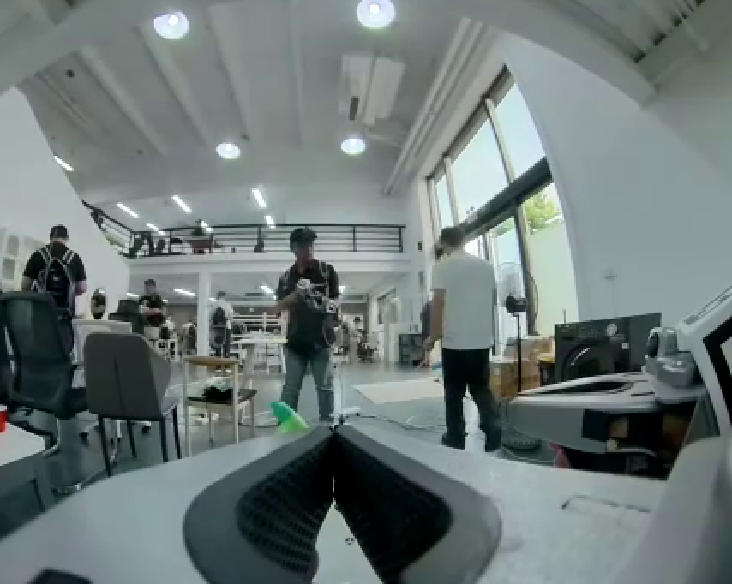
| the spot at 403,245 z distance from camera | 647 cm |
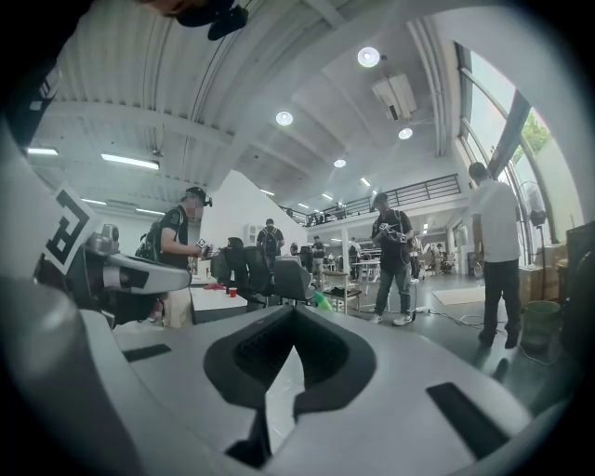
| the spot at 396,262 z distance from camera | 146 cm |
